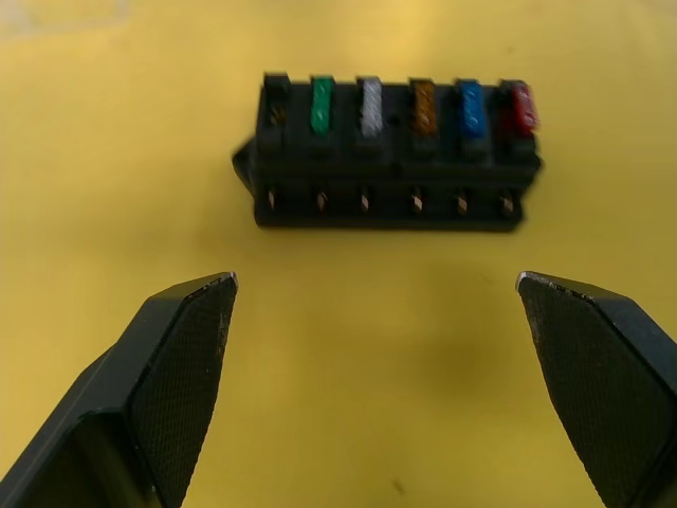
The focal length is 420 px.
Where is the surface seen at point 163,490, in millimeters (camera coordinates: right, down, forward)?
(-27, 37, 64)

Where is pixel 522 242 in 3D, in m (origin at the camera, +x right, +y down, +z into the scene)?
(0.063, -0.004, 0.142)

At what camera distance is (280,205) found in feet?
0.460

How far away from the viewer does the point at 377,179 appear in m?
0.131

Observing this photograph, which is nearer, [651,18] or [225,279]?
[225,279]

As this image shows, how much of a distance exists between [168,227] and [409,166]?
8.5cm

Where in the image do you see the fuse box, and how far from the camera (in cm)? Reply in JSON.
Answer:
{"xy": [394, 159], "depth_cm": 12.7}

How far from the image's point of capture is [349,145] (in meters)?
0.129

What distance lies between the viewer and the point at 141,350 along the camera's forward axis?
0.063 m

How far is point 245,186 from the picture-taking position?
0.502 feet

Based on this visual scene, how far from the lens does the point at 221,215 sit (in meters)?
0.148

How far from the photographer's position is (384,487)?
3.77 inches

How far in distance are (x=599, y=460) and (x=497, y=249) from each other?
8.1 cm

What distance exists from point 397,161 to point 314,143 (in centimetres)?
2.6

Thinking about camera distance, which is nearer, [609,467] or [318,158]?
[609,467]

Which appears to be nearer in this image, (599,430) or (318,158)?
(599,430)

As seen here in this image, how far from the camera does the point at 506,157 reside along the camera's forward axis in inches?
5.01

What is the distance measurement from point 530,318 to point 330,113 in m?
0.083
